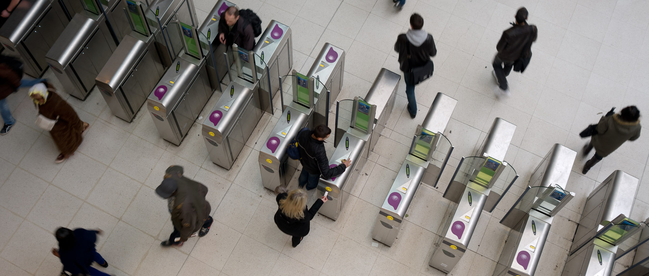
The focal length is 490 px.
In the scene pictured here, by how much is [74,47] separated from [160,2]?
3.94ft

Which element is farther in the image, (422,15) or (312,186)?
(422,15)

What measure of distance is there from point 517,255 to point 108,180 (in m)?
4.87

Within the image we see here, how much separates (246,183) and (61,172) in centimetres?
233

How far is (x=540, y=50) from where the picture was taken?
7289 mm

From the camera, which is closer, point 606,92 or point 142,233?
point 142,233

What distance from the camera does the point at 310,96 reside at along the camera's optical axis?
5645mm

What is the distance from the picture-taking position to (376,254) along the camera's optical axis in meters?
5.75

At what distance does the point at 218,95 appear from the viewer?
22.3 feet

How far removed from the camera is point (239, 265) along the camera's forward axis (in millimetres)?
5637

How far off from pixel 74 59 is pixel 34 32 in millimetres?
836

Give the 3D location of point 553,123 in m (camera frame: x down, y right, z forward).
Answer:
(-0.20, 3.16, 6.72)

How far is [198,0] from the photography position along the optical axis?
757 centimetres

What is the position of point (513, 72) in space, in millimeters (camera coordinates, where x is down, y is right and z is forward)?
(-951, 2763, 7113)

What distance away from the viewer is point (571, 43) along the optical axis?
734cm

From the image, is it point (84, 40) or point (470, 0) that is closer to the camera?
point (84, 40)

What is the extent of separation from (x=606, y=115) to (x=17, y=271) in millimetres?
7086

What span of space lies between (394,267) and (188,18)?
437 cm

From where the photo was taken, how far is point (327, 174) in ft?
16.6

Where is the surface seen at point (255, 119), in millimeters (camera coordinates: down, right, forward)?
(-240, -912, 6406)

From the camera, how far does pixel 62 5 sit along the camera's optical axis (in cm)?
670
